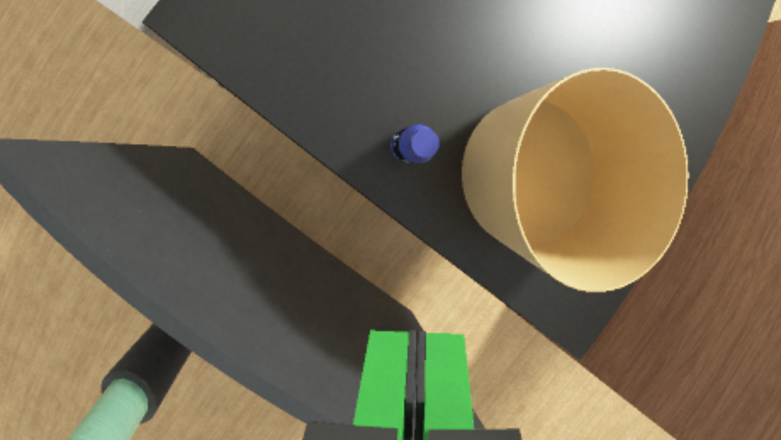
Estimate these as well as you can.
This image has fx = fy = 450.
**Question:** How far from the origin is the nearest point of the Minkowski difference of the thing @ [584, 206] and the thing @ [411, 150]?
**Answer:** Approximately 0.049 meters

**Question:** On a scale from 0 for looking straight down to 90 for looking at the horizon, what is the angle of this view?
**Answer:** Approximately 12 degrees

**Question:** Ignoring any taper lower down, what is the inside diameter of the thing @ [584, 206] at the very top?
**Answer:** Approximately 0.225 meters

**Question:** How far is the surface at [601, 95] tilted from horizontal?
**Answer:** Approximately 86 degrees

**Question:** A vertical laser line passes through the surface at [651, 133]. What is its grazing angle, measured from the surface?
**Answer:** Approximately 3 degrees

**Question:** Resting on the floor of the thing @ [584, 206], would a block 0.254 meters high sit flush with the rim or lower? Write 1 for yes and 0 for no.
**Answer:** 0

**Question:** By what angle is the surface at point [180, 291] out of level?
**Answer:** Approximately 90 degrees

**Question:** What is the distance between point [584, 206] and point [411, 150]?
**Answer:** Approximately 0.297 meters

